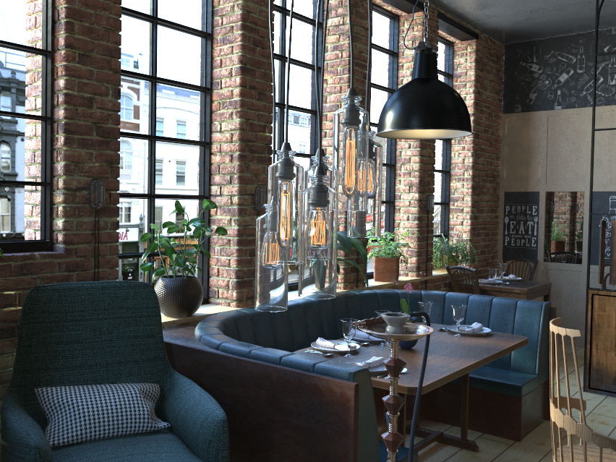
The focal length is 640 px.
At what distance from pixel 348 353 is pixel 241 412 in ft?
2.74

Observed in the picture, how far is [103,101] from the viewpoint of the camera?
303 centimetres

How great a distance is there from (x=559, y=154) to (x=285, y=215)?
639cm

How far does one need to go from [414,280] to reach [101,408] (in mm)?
3703

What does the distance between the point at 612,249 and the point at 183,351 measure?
12.2ft

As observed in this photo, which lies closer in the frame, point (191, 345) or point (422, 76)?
point (191, 345)

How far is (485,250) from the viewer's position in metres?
7.19

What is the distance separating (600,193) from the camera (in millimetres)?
6877

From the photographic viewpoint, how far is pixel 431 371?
10.3ft

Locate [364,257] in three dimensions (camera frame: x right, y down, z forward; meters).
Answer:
(0.41, 0.20, 4.76)

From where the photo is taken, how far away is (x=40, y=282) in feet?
9.17

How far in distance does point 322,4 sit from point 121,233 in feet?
8.35

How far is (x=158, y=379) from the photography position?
2.86 meters

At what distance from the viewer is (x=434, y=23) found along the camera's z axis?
596cm

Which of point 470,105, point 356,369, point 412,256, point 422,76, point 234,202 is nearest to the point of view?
point 356,369

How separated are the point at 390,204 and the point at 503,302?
1.71 metres

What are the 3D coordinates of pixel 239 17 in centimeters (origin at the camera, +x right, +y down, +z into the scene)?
(-42, -130, 384)

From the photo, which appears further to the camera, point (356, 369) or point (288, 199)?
point (356, 369)

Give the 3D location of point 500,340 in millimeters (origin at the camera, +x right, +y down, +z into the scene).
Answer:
(1150, 658, 3947)

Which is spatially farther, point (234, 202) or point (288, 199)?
point (234, 202)

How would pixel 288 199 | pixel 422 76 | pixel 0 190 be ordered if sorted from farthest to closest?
pixel 422 76
pixel 0 190
pixel 288 199

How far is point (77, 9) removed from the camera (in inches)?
114

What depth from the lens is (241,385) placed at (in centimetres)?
275
